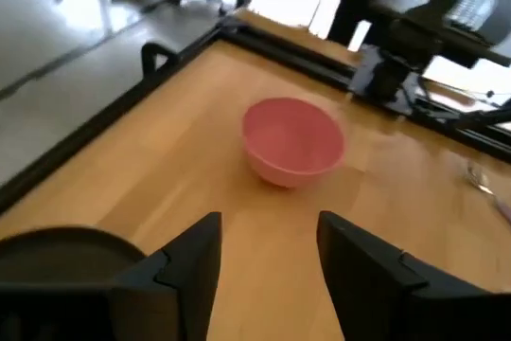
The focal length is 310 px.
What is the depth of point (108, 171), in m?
0.419
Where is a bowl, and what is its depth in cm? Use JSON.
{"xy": [292, 134], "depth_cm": 48.4}
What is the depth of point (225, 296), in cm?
34.6
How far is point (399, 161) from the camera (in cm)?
52.9
